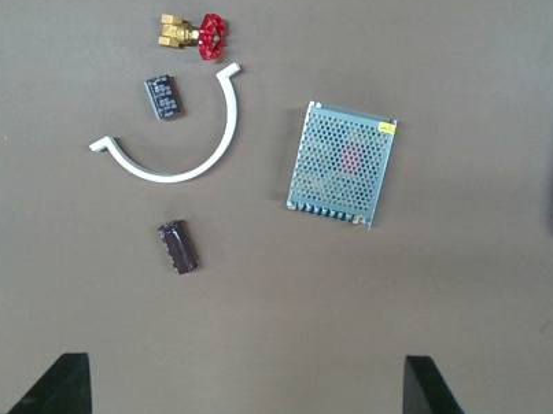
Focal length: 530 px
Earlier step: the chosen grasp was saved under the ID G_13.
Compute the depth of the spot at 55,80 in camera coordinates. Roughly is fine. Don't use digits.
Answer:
Sixty-three centimetres.
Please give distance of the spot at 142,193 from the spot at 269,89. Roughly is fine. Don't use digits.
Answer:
Twenty centimetres.
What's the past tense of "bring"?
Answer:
Brought
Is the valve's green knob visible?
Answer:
The knob is red, not green.
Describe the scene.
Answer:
Several hardware and electronic parts lie spread out on a plain grey-brown surface. A brass valve, two cylindrical capacitors and a white curved handle are on the left, with a perforated metal power supply to their right. Two dark gripper fingers show at the bottom edge.
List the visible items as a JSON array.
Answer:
["brass valve", "capacitor", "capacitor", "white curved handle", "perforated metal power supply", "gripper fingers"]
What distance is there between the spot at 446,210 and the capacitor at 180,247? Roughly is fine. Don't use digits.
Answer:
Thirty-two centimetres.
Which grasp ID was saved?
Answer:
The saved grasp ID was G_13.
